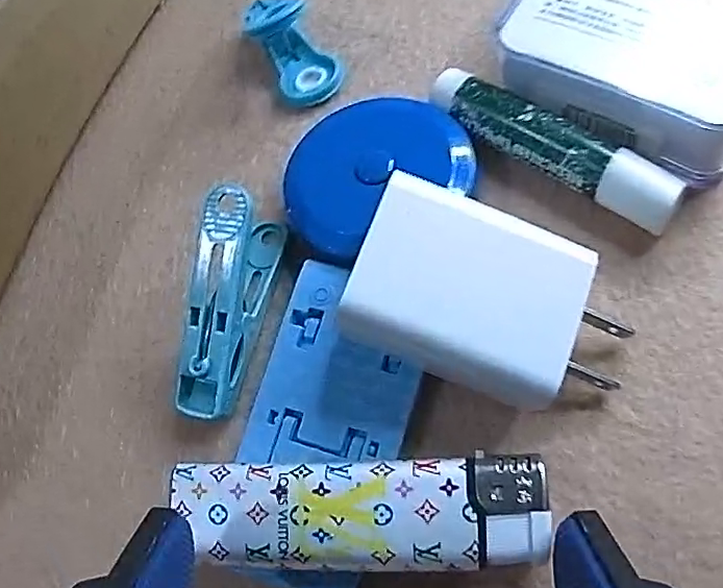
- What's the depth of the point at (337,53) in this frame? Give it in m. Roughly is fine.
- The camera is 0.20m from the point at (337,53).
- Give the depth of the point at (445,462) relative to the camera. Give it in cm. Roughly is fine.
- It's roughly 13cm from the lens.
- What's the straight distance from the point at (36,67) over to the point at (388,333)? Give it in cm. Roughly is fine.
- My estimate is 14cm.
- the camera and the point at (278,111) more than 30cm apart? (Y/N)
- N
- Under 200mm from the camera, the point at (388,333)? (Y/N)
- Y
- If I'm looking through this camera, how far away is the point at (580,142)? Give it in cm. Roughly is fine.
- 15cm from the camera.
